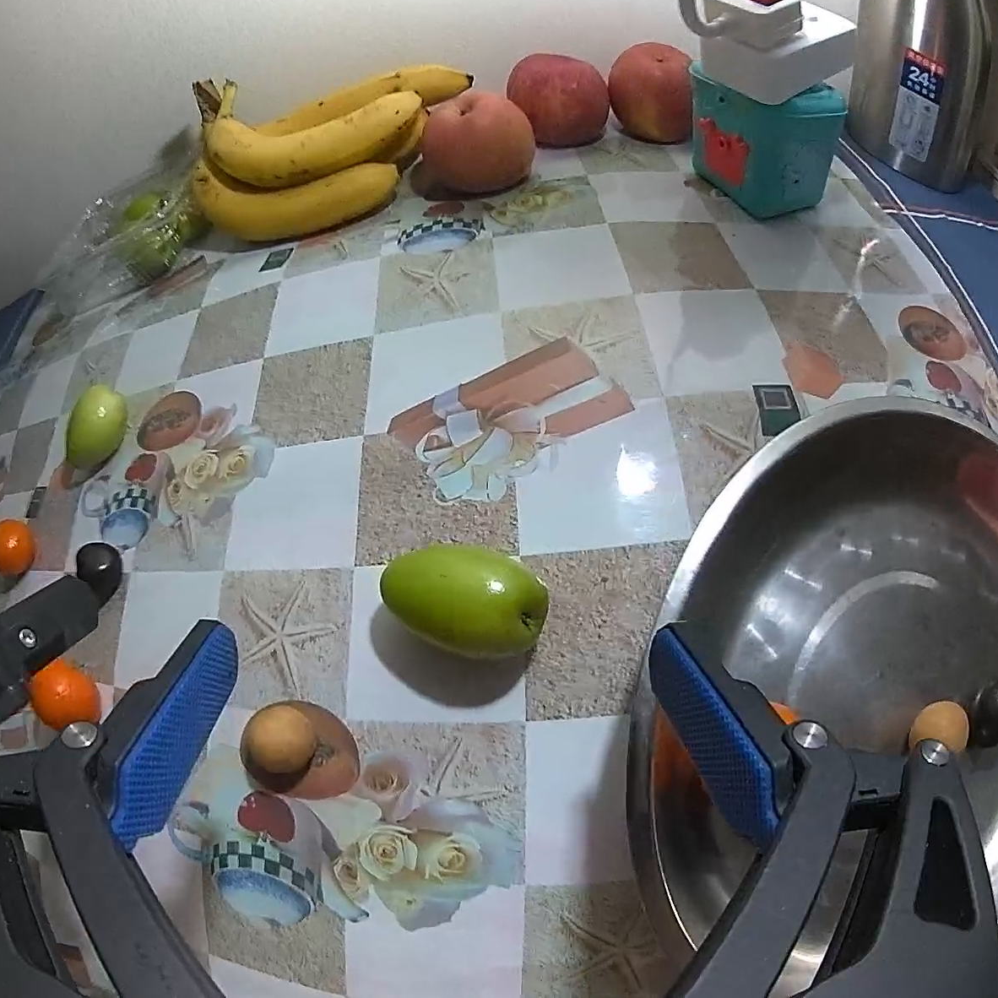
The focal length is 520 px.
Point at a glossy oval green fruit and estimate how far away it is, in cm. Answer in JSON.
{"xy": [463, 599], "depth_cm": 15.7}
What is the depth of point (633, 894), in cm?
12.6
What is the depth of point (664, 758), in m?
0.127
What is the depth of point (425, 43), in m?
0.307
